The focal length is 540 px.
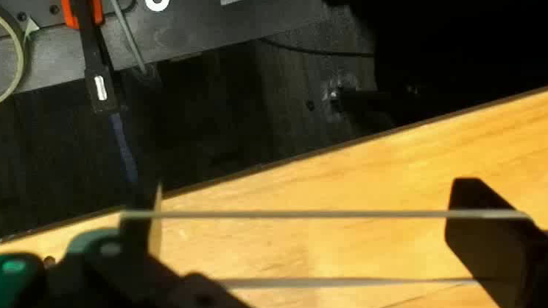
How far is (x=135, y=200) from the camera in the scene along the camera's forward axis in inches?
5.40

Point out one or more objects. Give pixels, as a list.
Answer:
- rubber band (306, 213)

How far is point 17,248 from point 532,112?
1.386 ft

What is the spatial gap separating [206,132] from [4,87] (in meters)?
0.869

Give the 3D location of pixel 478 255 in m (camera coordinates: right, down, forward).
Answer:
(0.053, 0.026, 0.152)

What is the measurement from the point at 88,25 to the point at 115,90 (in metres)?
0.051

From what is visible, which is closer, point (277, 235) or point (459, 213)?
point (459, 213)

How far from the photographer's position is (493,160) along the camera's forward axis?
1.536 feet

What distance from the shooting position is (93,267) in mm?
107

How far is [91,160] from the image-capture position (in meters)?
1.204

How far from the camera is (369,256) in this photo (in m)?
0.468

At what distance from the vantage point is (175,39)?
0.404 m

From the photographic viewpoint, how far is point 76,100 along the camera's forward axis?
117.3 centimetres

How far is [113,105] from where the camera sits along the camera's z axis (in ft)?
1.245

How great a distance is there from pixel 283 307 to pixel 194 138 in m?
0.819

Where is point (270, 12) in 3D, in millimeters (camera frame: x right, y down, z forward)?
(-3, -110, 416)

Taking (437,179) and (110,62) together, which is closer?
(110,62)

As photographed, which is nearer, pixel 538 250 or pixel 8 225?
pixel 538 250
